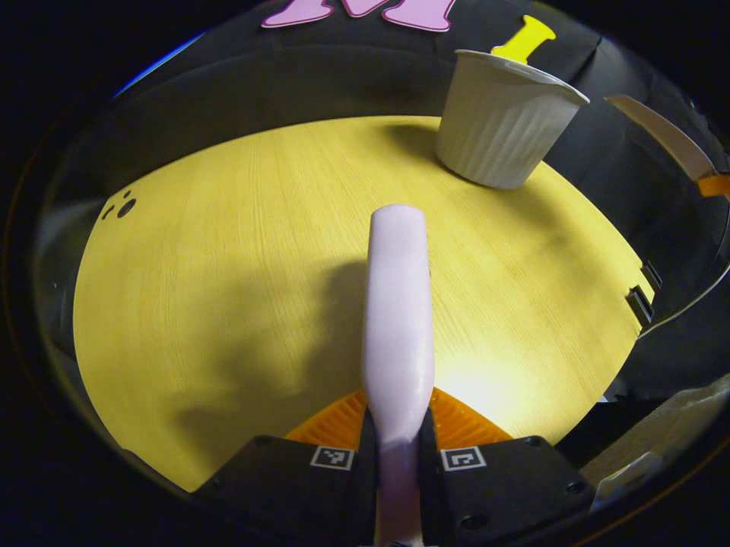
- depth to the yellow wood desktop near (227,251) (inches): 9.2
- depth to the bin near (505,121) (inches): 8.2
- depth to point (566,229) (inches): 11.4
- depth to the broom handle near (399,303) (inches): 4.6
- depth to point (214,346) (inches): 7.1
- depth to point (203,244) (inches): 9.3
